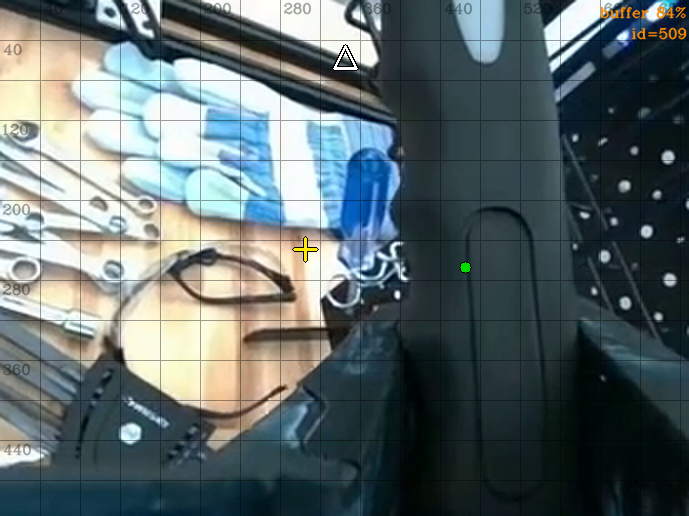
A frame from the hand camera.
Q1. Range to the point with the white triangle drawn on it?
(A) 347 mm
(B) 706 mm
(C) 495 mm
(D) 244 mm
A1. B

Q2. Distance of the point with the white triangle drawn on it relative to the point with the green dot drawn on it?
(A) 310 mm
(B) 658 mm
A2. B

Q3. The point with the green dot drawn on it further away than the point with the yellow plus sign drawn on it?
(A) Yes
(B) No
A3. B

